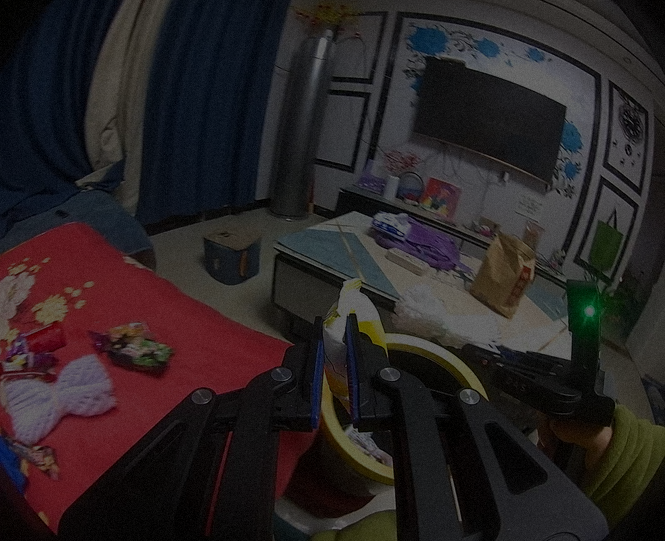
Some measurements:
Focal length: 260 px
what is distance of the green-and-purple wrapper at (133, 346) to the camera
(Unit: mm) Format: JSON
{"value_mm": 205}

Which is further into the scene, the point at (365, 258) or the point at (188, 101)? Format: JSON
{"value": "point at (188, 101)"}

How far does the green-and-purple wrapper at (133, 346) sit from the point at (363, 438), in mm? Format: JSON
{"value_mm": 426}

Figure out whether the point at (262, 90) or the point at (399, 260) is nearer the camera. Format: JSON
{"value": "point at (399, 260)"}

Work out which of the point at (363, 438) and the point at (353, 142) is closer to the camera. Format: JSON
{"value": "point at (363, 438)"}

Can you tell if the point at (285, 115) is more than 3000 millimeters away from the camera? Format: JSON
{"value": false}

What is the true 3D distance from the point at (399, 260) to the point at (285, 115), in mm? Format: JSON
{"value_mm": 1958}

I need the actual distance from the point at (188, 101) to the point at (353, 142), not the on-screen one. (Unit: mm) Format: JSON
{"value_mm": 1505}

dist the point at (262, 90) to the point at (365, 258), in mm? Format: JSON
{"value_mm": 1819}

